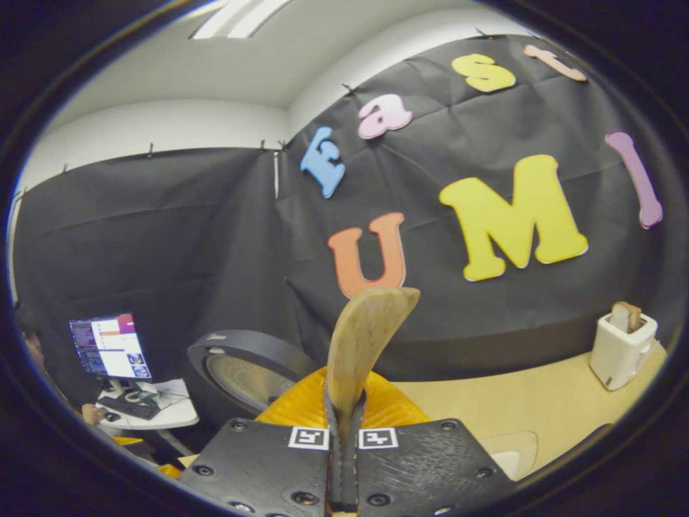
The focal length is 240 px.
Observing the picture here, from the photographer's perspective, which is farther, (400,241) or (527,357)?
(400,241)

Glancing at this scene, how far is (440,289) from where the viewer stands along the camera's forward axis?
0.655 m

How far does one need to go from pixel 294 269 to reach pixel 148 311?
87.1 cm

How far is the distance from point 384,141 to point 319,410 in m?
0.920

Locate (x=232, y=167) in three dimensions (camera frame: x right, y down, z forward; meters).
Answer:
(-0.609, -0.588, 1.123)

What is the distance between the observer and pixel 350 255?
2.977 feet

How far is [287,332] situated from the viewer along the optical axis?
1.048 metres

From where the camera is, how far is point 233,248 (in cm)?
104.6

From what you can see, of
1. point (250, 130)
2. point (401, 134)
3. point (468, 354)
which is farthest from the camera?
point (250, 130)

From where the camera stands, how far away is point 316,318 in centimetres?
101.7

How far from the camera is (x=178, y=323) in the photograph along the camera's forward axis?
3.052ft

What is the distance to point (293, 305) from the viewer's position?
1087 mm

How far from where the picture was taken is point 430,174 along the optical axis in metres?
0.662

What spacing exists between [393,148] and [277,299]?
0.881 m

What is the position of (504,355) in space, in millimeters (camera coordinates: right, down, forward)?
(468, 303, 510)

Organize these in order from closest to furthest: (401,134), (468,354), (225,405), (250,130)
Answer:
(468,354) → (401,134) → (225,405) → (250,130)

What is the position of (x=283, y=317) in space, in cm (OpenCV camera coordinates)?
(-28.6, 30.8, 105.9)

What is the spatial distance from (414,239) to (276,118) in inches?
73.29

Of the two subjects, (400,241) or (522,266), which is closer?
(522,266)

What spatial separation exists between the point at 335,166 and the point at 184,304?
102.7 centimetres

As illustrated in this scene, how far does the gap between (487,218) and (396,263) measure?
34.0 cm

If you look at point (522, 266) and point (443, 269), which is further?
point (443, 269)

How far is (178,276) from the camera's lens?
0.958 m
